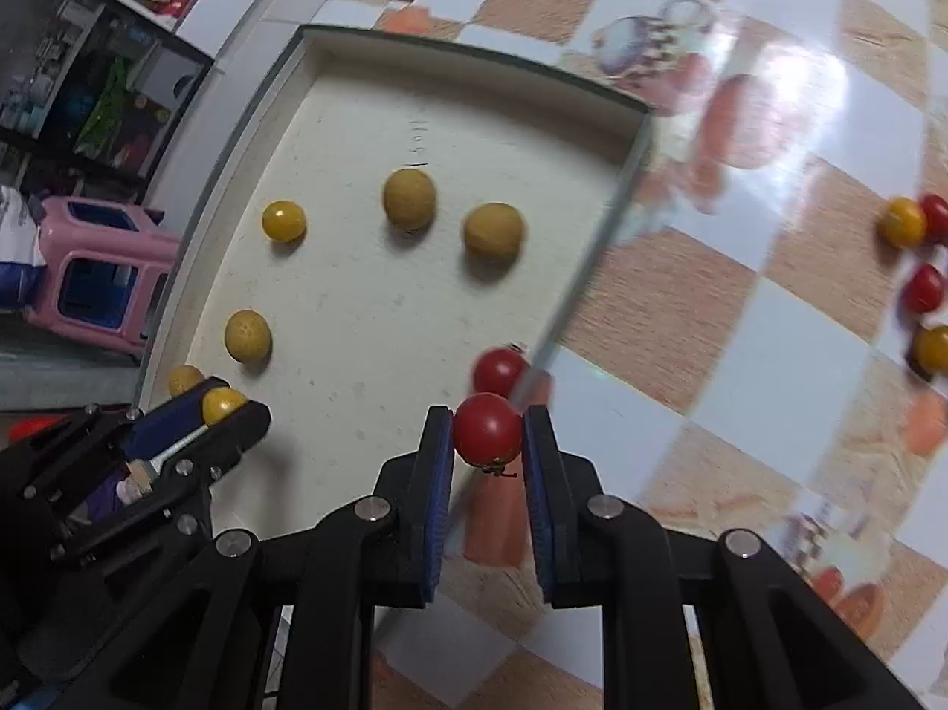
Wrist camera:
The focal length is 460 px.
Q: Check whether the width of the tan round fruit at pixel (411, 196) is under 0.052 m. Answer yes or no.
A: Yes
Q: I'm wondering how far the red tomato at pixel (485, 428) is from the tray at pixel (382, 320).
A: 10.9 cm
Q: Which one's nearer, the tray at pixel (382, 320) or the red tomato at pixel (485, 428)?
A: The red tomato
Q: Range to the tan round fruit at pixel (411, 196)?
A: 18.8 cm
